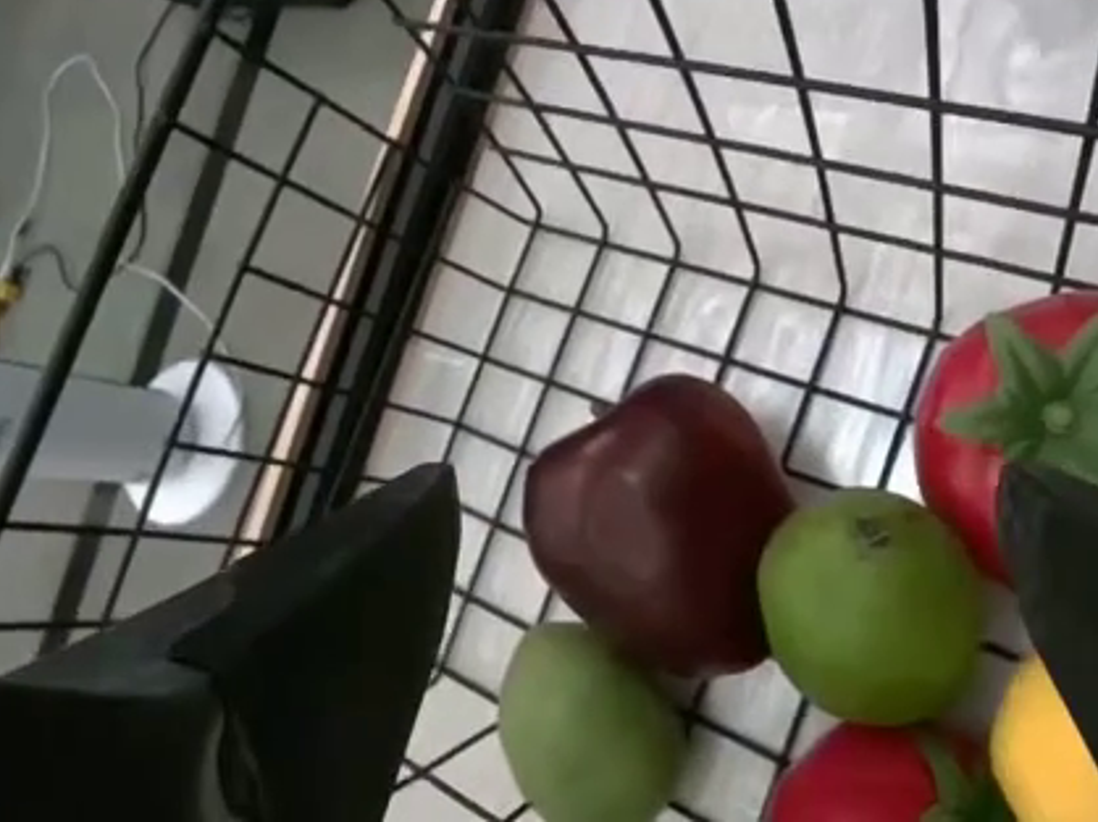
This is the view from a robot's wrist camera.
Q: After exchanging the two side halves of this picture, would the right half contain the green round fruit at [865, 571]?
A: No
Q: If this photo were mirrored side-to-side, on which side of centre would the green round fruit at [865, 571] be: left or right?
A: Left
